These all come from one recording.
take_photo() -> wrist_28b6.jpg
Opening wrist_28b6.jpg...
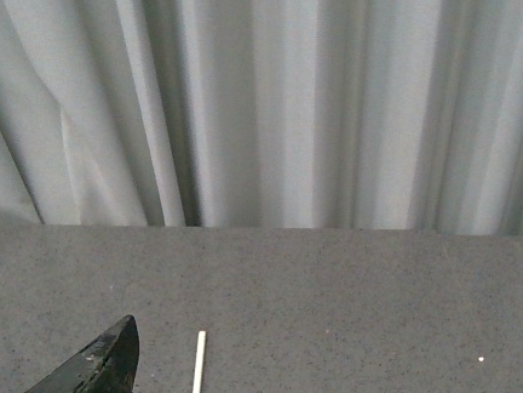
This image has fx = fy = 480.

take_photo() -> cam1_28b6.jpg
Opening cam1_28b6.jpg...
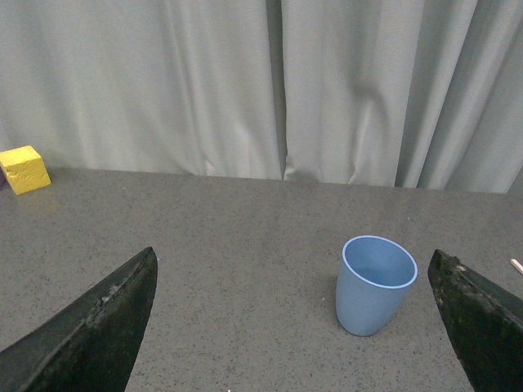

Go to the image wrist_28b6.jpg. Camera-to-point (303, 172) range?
0.655 m
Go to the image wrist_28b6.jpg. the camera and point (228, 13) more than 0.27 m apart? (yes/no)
yes
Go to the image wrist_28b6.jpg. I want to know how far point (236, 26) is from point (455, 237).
0.401 m
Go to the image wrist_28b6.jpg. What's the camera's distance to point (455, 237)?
0.653 m
